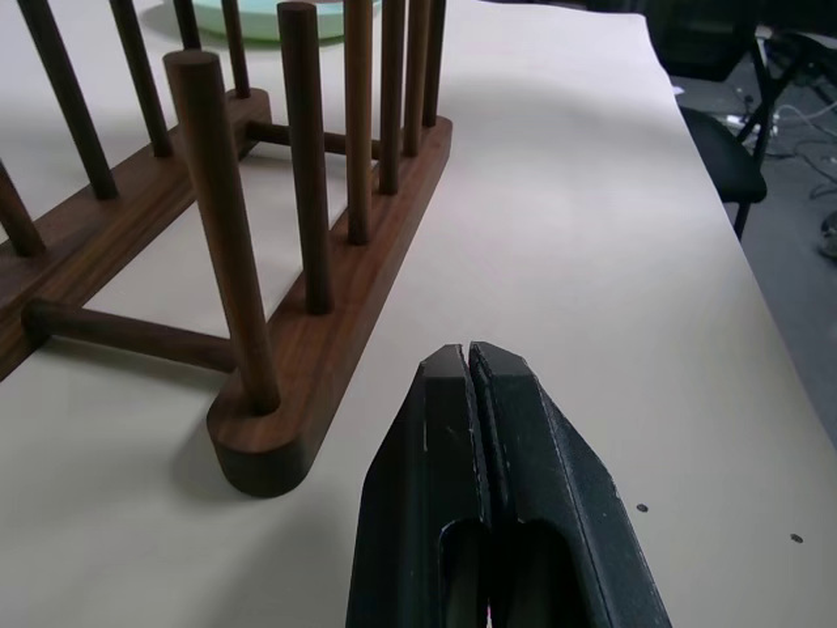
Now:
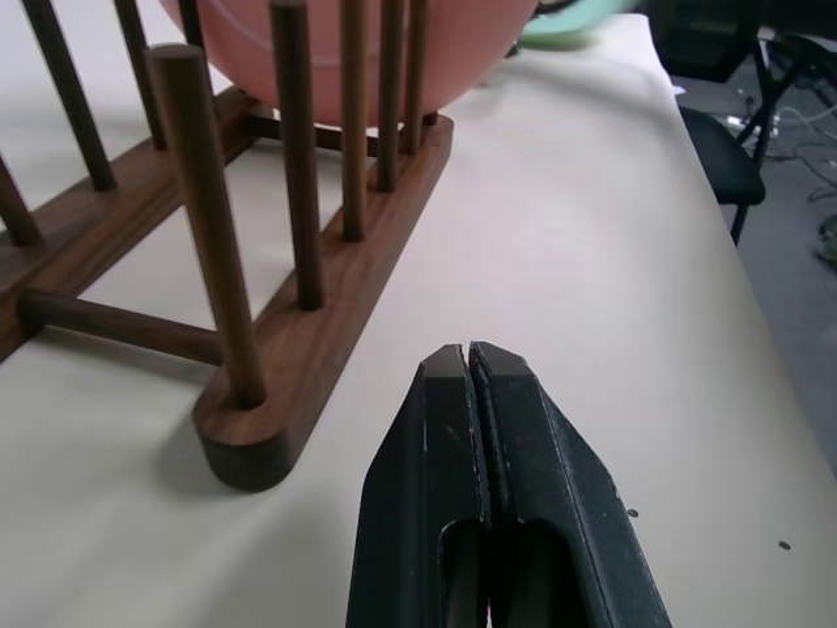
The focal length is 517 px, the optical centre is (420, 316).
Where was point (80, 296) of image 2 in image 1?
[86, 305]
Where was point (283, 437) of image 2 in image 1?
[297, 443]
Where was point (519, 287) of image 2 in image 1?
[527, 287]
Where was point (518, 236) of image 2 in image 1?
[524, 236]
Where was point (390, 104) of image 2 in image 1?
[392, 107]
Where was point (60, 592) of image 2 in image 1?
[75, 604]
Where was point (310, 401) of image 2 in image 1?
[322, 406]
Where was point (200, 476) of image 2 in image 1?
[213, 485]
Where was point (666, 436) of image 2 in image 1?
[680, 434]
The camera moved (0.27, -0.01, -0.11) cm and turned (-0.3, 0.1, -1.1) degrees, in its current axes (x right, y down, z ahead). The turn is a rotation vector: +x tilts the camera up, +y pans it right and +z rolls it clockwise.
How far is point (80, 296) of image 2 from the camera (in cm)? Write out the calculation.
Same point in image 1: (86, 305)
Lens distortion: small
Without the rotation = (86, 305) rotated by (0.3, -0.1, 1.1) degrees = (85, 296)
Parallax in x = 85 - 80 = 5 px, too small to triangulate
Depth by eye ≈ 16.8 cm
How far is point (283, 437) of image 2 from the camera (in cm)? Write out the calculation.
Same point in image 1: (297, 443)
Lens distortion: small
Without the rotation = (297, 443) rotated by (0.3, -0.1, 1.1) degrees = (294, 438)
Parallax in x = 294 - 283 = 11 px
Pixels from centre = 294 - 420 = -126 px
Depth = (focal length · move right - pixels from centre · move ahead) / parallax = (517 · 0.27 - (-126) · (-0.11)) / 11 = (139.59 - 13.86) / 11 = 125.73 / 11 = 11.4 cm
